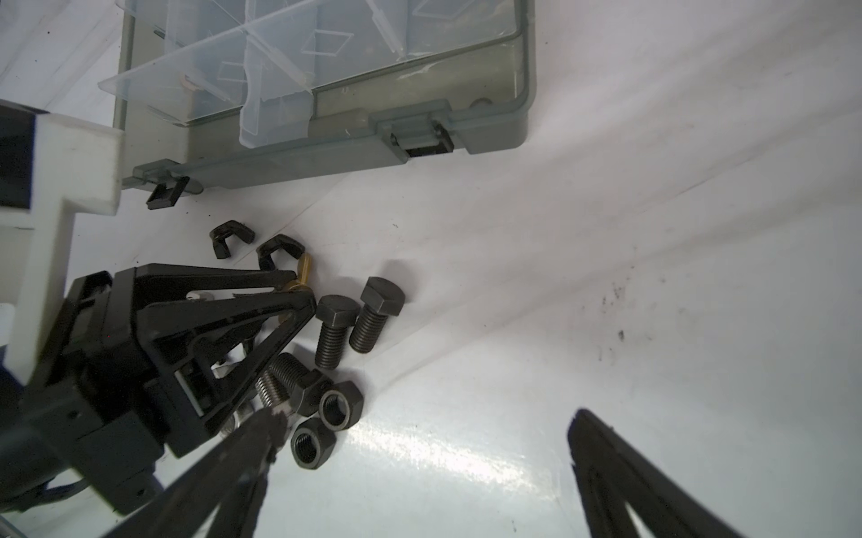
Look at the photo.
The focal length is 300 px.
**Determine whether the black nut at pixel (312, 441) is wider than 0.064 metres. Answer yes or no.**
no

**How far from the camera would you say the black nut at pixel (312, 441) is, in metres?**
0.19 metres

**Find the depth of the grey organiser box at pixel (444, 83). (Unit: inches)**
7 inches

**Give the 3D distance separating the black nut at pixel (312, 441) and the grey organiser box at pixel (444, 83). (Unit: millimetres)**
227 millimetres

